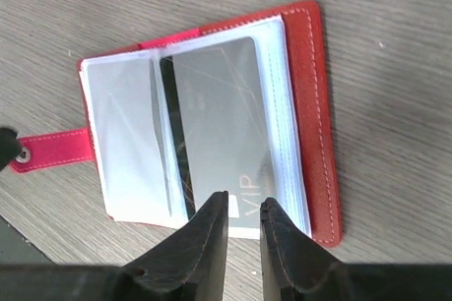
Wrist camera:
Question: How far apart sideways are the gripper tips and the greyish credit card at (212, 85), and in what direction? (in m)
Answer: left by 0.014

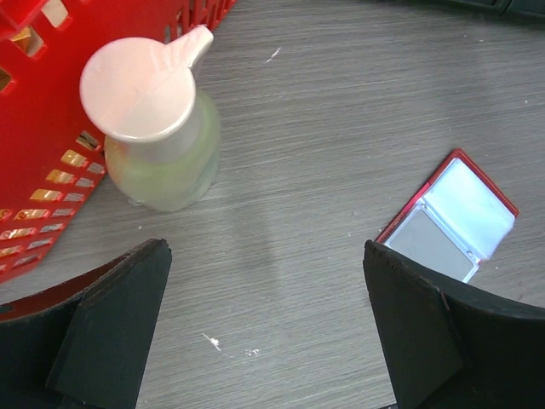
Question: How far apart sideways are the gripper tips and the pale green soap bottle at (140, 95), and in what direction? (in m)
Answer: left by 0.052

